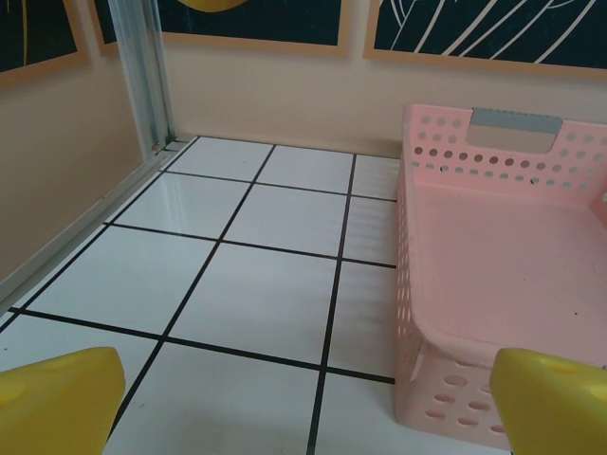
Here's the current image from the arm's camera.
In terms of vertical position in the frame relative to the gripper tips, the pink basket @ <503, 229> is further up.
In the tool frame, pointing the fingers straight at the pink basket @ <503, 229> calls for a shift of 7.0 in to the right and 3.0 in down.
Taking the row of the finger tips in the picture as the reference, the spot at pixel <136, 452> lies below it.
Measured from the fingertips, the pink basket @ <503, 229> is 11.8 in away.
